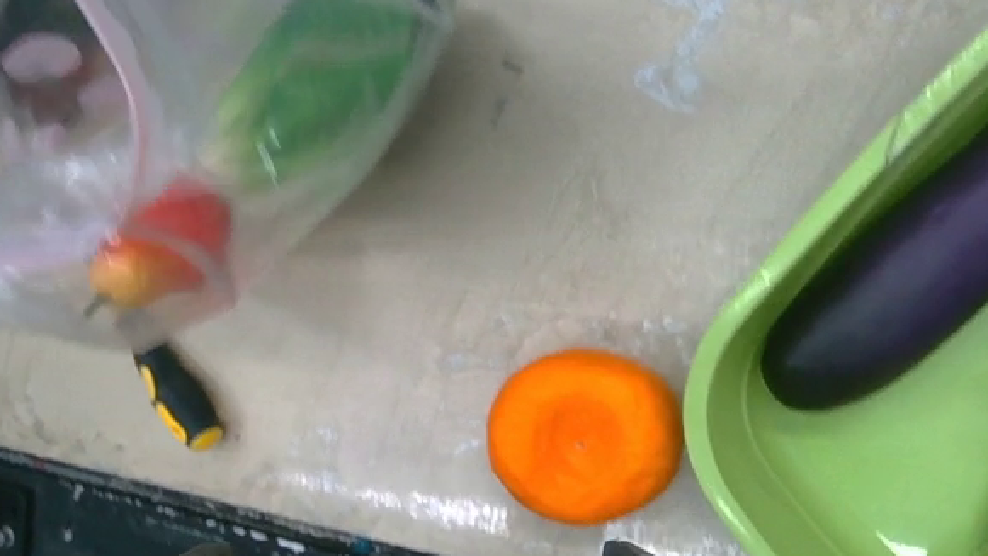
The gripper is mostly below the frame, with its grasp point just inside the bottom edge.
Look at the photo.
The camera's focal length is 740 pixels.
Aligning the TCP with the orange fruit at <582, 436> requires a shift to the right.
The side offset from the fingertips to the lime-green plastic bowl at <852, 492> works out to 0.19m right.
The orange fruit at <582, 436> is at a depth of 0.31m.
